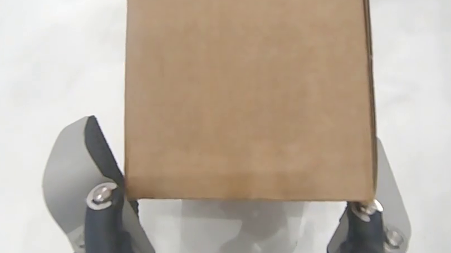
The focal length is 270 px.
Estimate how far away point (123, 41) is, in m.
0.215
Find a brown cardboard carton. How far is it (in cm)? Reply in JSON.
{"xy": [250, 73], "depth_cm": 8.8}
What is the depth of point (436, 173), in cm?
17.0
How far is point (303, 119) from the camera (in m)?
0.085
